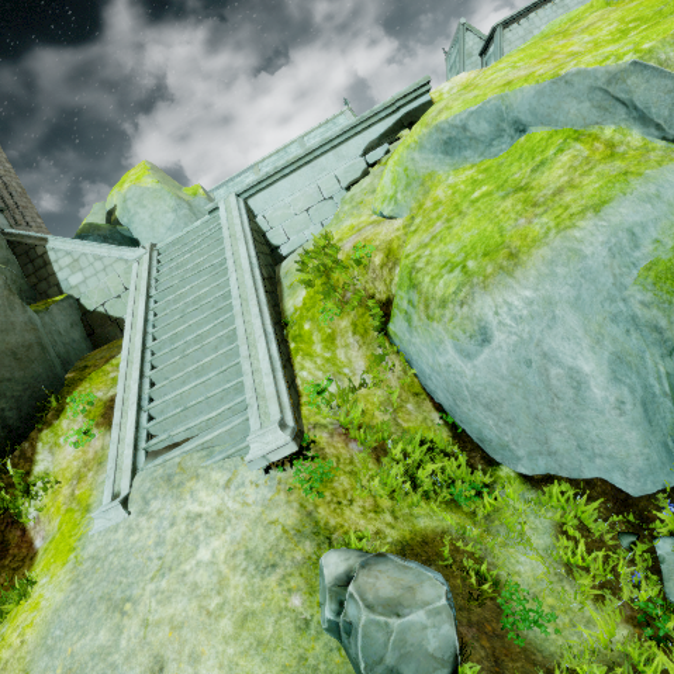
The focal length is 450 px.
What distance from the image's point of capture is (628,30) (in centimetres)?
677

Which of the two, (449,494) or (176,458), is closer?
(449,494)

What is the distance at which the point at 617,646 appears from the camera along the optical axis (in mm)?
4224

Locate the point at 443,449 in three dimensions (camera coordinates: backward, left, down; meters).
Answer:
(-6.16, -1.42, 1.51)

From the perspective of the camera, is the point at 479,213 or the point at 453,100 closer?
the point at 479,213

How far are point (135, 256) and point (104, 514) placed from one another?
6826mm

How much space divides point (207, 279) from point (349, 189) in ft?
13.0

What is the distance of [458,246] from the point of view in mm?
6239

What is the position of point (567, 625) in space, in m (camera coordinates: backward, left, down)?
(-4.52, -2.22, 2.79)

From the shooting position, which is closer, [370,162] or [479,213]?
[479,213]

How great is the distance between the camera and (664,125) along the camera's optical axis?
5.29m

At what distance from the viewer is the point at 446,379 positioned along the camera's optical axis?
5932 mm

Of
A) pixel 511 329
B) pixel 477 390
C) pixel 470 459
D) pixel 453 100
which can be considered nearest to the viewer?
pixel 511 329

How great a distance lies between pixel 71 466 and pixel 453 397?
20.7ft

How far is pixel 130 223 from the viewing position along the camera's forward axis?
62.4 ft

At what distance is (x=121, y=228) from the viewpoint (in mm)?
18823

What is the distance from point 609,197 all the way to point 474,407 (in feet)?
9.14

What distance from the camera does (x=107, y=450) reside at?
7.38m

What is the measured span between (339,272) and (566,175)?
3661 millimetres

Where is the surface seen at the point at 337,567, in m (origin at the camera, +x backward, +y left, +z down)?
(-4.35, 0.01, 2.21)

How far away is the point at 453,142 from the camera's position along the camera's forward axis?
7.92 metres

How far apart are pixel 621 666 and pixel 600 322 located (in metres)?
3.20

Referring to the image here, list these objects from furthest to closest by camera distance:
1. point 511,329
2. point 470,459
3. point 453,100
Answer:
point 453,100
point 470,459
point 511,329
